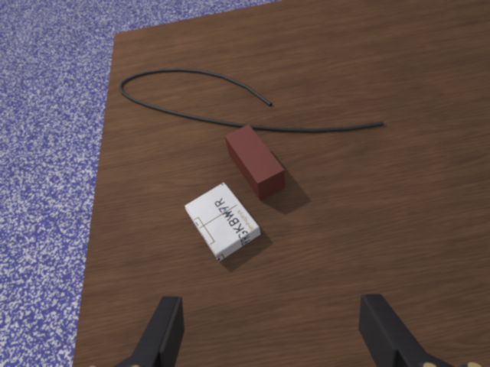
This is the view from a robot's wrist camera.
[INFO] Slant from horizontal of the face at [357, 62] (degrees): 0
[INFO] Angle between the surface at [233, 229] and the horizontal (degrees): 0
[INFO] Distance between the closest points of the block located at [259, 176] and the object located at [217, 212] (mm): 20
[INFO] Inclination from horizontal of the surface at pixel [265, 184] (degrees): 89
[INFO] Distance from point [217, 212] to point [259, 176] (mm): 49
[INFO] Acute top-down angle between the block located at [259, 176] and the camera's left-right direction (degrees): 62
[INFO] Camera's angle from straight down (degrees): 35
